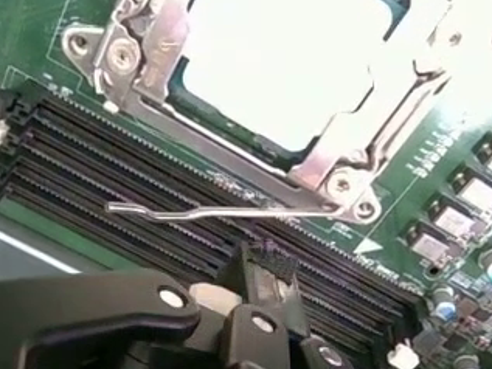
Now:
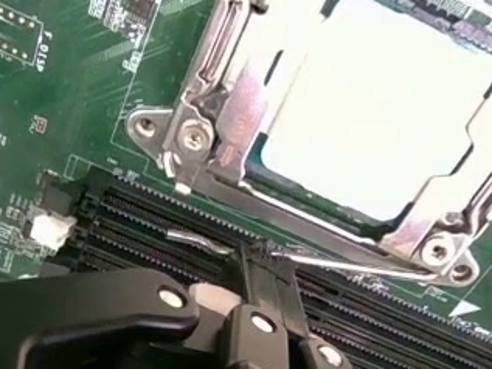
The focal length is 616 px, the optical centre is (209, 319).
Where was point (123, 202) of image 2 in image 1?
[56, 116]
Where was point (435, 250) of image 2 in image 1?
[340, 184]
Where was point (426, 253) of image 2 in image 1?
[331, 187]
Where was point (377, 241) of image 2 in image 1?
[287, 171]
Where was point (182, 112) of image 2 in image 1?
[112, 31]
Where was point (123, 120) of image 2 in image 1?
[59, 36]
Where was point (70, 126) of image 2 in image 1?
[9, 37]
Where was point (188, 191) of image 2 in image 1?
[116, 110]
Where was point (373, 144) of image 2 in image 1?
[284, 76]
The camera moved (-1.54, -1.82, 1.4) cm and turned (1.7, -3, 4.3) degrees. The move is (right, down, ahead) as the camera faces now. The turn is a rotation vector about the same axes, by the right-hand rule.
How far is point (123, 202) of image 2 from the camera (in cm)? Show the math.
Match in image 1: (56, 116)
Lens distortion: small
Without the rotation = (56, 116) rotated by (-1.7, 3, -4.3) degrees = (77, 149)
Parallax in y = 149 - 202 = -53 px
Pixels from centre = 149 - 319 = -170 px
Depth = (focal length * move down - pixels from centre * move ahead) / parallax = (616 * (-1.82) - (-170) * 1.4) / (-53) = (-1121.12 - (-238)) / (-53) = -883.12 / (-53) = 16.7 cm
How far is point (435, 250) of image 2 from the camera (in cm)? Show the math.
Match in image 1: (340, 184)
Lens distortion: small
Without the rotation = (340, 184) rotated by (-1.7, 3, -4.3) degrees = (363, 191)
Parallax in x = 363 - 435 = -72 px
Pixels from centre = 363 - 209 = 154 px
Depth = (focal length * move right - pixels from centre * move ahead) / parallax = (616 * (-1.54) - 154 * 1.4) / (-72) = (-948.64 - 215.6) / (-72) = -1164.24 / (-72) = 16.2 cm
